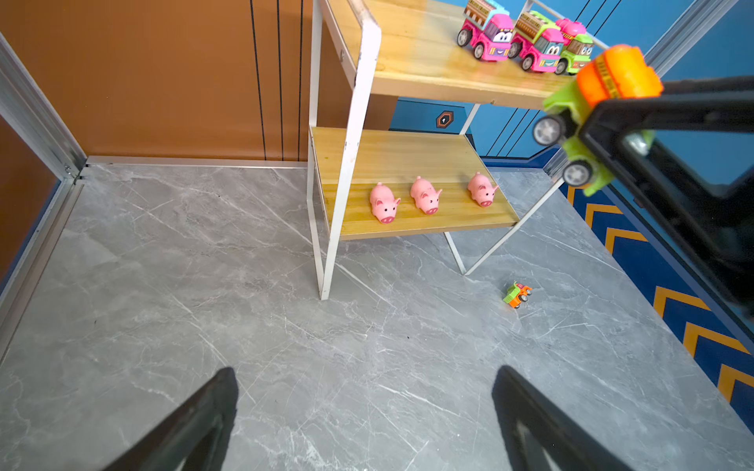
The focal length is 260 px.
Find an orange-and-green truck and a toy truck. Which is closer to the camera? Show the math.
Orange-and-green truck: at (616, 77), depth ~ 10.1 cm
Toy truck: at (488, 25), depth ~ 22.5 cm
Comparison: 10.1 < 22.5
Answer: orange-and-green truck
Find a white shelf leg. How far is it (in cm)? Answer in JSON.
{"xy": [530, 211], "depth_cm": 37.3}
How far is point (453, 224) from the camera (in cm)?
36.2
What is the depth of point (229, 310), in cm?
39.0
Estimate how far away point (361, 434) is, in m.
0.342
